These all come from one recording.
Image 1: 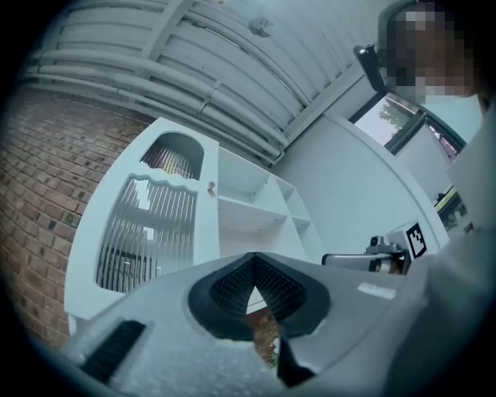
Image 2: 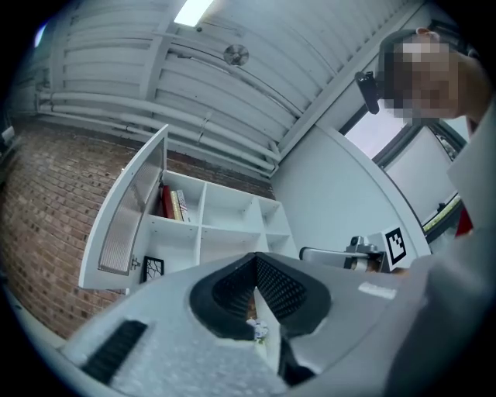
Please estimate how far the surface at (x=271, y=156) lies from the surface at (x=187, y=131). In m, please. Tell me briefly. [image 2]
About 0.96 meters apart.

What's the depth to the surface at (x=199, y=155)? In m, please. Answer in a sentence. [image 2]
The depth is 1.28 meters.

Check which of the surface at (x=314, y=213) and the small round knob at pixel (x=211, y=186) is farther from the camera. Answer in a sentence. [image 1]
The surface at (x=314, y=213) is the farther one.

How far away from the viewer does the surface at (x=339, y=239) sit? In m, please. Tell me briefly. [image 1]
Approximately 0.80 meters.

